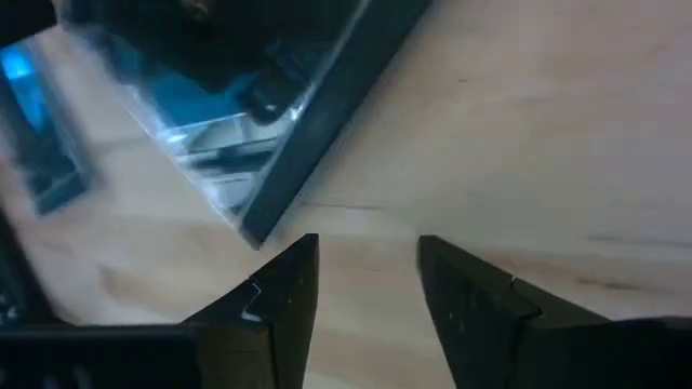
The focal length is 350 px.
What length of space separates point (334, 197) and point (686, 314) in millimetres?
95

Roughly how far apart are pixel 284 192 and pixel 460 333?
0.079 metres

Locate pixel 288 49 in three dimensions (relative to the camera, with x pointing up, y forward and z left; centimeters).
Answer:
(4.6, 11.0, 1.8)

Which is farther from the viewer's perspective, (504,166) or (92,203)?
(92,203)

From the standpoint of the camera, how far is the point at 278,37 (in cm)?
11.0

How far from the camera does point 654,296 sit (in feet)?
0.271

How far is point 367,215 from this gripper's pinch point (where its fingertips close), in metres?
0.014

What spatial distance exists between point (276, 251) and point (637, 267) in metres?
0.117

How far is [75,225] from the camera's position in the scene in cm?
26.8

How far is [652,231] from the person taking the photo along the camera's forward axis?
0.078m

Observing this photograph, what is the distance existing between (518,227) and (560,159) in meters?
0.020

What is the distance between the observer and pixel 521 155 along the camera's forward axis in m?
0.086

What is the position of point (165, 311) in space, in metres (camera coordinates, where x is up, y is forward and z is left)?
(-0.079, 0.234, 0.120)

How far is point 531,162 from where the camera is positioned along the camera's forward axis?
0.279 feet

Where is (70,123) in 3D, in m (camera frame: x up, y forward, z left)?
(0.043, 0.209, 0.164)

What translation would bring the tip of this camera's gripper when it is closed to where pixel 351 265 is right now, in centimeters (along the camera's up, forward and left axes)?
(-0.7, 1.9, 0.8)

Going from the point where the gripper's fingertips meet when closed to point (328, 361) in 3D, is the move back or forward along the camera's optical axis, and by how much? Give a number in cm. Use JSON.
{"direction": "forward", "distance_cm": 4.6}

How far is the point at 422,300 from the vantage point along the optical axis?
0.383ft

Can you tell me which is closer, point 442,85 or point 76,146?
point 442,85

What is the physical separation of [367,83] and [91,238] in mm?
261

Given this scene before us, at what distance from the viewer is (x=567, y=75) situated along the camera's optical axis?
7.6 cm

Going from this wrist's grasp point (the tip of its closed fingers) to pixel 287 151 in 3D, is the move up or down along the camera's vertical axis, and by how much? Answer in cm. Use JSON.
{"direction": "up", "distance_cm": 3.4}

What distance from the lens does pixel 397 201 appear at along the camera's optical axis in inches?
4.27

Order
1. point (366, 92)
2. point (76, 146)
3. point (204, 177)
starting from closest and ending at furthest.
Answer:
1. point (366, 92)
2. point (204, 177)
3. point (76, 146)

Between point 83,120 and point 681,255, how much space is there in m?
0.260

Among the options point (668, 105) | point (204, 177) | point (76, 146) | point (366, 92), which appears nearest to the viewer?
point (668, 105)

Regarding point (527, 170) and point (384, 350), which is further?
point (384, 350)
